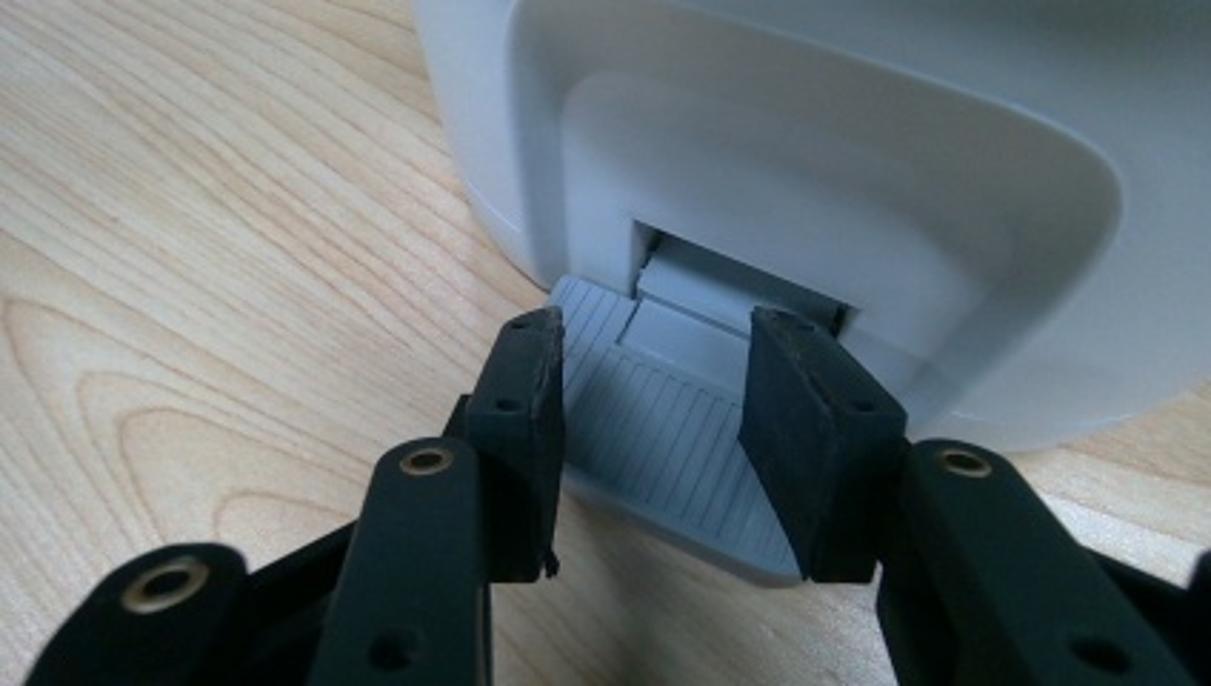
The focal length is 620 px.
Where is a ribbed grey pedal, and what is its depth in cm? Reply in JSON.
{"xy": [658, 461], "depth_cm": 9.5}
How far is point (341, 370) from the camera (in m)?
0.129
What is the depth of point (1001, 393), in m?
0.092
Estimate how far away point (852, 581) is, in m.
0.076
